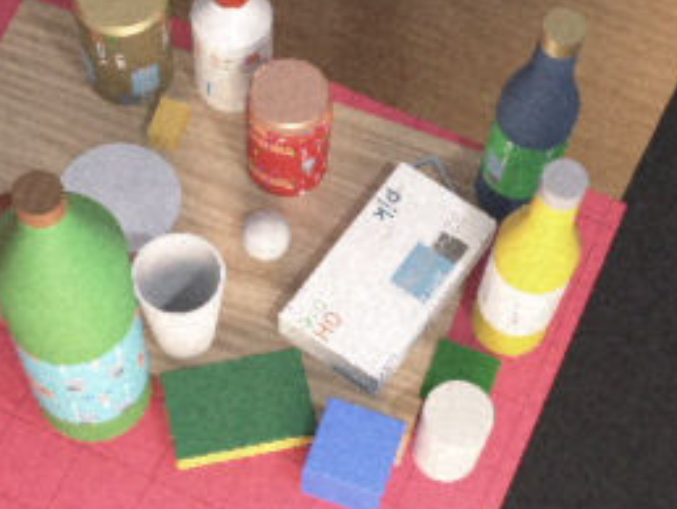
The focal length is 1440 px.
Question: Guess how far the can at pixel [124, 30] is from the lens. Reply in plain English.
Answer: The depth is 1117 mm.

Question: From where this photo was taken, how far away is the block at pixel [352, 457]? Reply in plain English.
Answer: Estimated at 1027 mm.

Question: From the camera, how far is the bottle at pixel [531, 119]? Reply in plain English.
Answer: Approximately 1053 mm.

